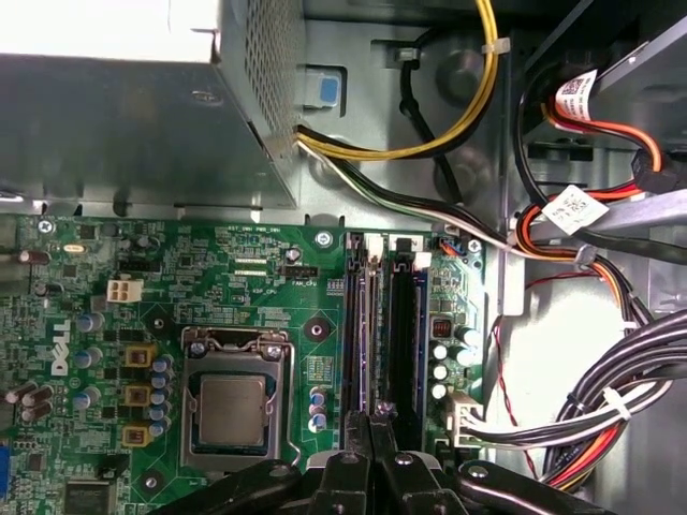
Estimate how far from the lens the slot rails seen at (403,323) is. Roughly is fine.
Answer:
19 centimeters.
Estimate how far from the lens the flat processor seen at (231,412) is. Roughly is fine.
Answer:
20 centimeters.
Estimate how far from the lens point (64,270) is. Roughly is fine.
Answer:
20 centimeters.
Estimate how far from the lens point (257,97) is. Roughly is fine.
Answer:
10 centimeters.
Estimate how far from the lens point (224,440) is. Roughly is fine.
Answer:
19 centimeters.
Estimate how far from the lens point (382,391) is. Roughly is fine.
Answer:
20 centimeters.
